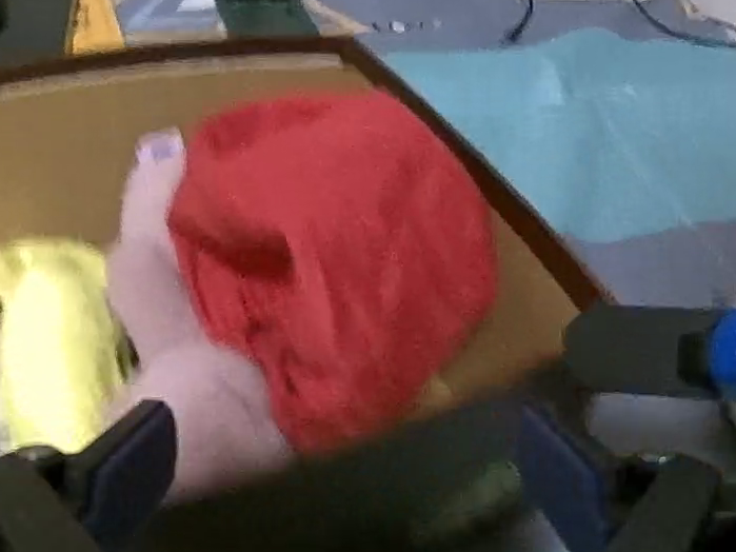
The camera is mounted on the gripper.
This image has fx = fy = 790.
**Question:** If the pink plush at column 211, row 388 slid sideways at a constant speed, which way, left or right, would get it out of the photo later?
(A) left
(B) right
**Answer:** B

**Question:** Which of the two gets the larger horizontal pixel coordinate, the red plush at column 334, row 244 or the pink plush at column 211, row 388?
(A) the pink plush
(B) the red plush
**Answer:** B

